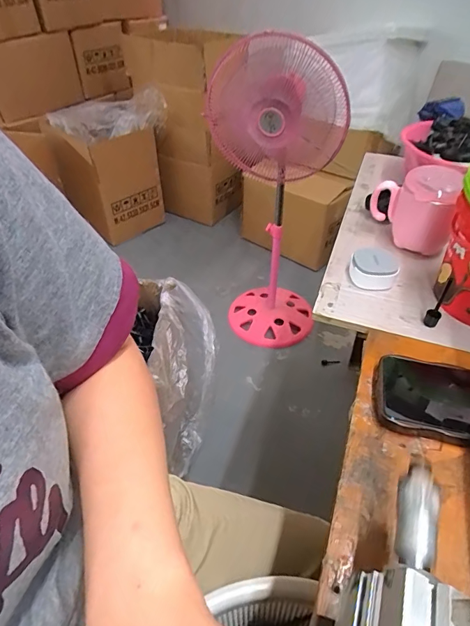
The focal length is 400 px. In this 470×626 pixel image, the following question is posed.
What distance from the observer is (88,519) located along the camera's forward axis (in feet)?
0.712

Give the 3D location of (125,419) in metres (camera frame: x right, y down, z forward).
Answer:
(-0.074, 0.072, 0.273)

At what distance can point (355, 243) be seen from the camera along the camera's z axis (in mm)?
555

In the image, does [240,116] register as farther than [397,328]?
Yes

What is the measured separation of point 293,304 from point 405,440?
44.43 inches

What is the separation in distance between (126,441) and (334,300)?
301mm

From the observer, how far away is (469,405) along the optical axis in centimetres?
50.8

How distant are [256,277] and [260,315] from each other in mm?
285

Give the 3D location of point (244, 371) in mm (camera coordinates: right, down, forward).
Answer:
(31, 193, 1329)

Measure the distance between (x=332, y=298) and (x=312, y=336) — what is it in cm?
92.7

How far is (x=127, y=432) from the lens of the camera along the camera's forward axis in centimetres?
26.6

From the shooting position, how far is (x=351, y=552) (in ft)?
0.927

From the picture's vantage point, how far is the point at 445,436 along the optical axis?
1.112 feet

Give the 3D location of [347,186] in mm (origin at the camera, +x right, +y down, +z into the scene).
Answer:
(396, -445, 1423)

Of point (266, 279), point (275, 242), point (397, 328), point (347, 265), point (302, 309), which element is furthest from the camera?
point (266, 279)

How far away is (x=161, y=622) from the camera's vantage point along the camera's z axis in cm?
16.7

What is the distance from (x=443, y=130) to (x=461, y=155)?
0.269 ft

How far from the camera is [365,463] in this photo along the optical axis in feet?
1.082

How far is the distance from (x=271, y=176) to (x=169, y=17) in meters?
1.870

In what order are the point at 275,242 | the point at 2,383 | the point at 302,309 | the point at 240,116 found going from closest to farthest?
the point at 2,383
the point at 240,116
the point at 275,242
the point at 302,309

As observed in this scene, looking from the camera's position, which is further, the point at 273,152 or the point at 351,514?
the point at 273,152

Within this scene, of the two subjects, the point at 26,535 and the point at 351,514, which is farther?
the point at 351,514

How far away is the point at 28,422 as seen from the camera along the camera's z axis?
0.193 metres
